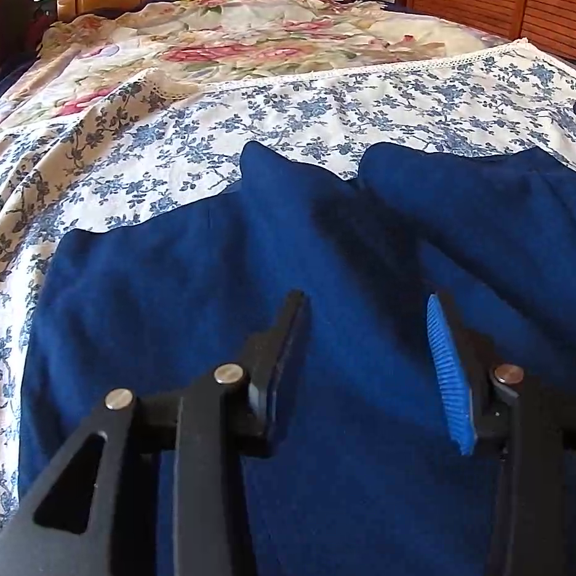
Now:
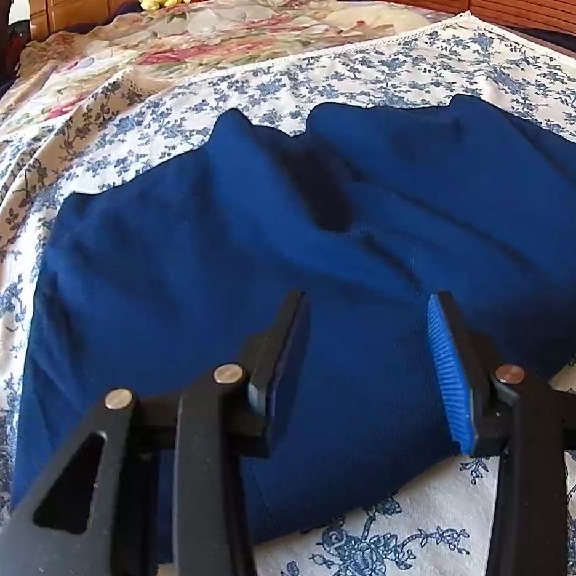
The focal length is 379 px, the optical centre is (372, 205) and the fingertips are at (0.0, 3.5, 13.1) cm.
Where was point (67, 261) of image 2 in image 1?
[62, 335]
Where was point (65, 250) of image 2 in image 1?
[61, 316]
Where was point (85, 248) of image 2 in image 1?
[85, 320]
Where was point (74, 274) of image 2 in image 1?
[70, 358]
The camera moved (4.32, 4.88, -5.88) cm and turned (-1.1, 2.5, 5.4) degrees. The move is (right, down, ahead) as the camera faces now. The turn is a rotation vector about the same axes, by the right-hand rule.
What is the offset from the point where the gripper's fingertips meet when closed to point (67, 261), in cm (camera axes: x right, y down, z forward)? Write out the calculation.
Match in image 1: (62, 335)
Lens distortion: too large to triangulate
Estimated depth ≈ 19.3 cm
Right of the camera ≈ -20.7 cm
Down from the camera ≈ 3.8 cm
Offset = (right, down, depth) − fingertips = (-20.7, 3.8, 19.3) − (0.0, 3.5, 13.1) = (-20.7, 0.3, 6.2) cm
Between the fingers? no
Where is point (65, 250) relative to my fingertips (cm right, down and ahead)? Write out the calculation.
Match in image 1: (61, 316)
Lens distortion: too large to triangulate
Estimated depth ≈ 20.2 cm
Right of the camera ≈ -21.8 cm
Down from the camera ≈ 3.2 cm
Offset = (right, down, depth) − fingertips = (-21.8, 3.2, 20.2) − (0.0, 3.5, 13.1) = (-21.8, -0.3, 7.1) cm
Between the fingers? no
